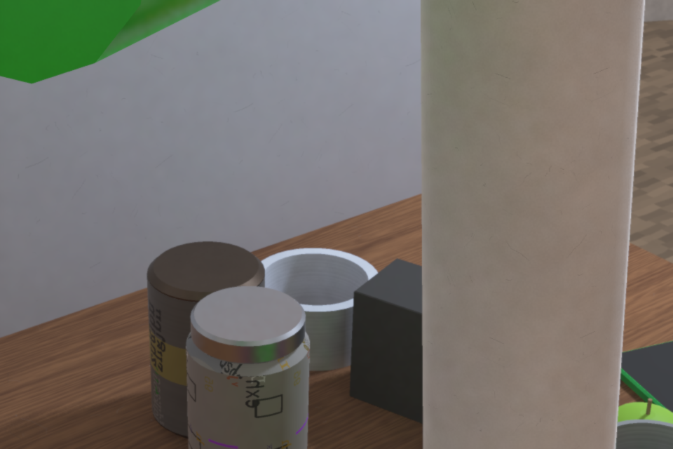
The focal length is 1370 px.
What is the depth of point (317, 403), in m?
0.919
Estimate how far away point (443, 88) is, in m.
0.497
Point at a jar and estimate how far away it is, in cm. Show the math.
Pixel: (247, 371)
Opposite edges: (186, 367), (308, 367)
Size in pixels = 308 - 186 = 122 px
True size ≈ 7.0 cm
Depth = focal length · true size / size in pixels = 1370 · 7.0 / 122 = 78.6 cm
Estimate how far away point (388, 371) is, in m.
0.900
